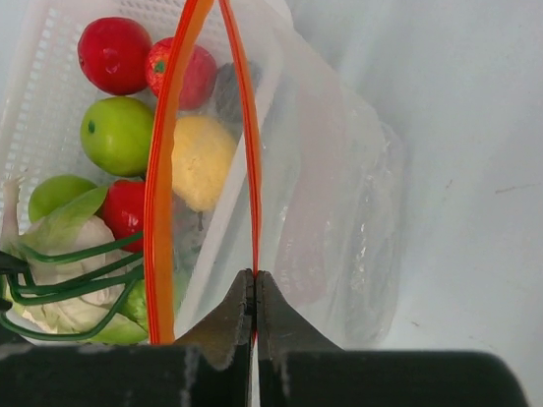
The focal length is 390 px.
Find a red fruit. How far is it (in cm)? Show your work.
Location: (113, 44)
Edge pixels: (108, 93), (117, 18)
Size in the image = sqrt((117 - 108)^2 + (93 - 18)^2) = 76 px
Actual size: about 7.0 cm
Distance from the camera = focal length * actual size / size in the image = 390 * 7.0 / 76 = 35.9 cm
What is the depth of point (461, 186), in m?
0.327
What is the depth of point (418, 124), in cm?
34.0
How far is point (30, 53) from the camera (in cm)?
37.8
